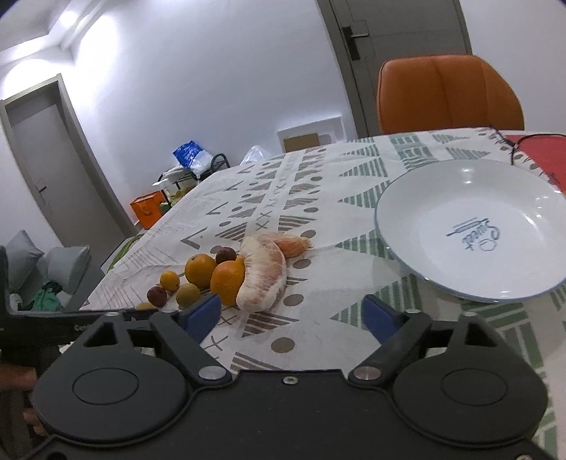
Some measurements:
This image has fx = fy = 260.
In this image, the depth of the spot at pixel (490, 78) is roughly 50.6 centimetres.
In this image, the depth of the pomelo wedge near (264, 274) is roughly 23.2 centimetres.
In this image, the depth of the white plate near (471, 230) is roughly 21.4 centimetres.
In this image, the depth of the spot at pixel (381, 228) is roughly 21.0 centimetres.
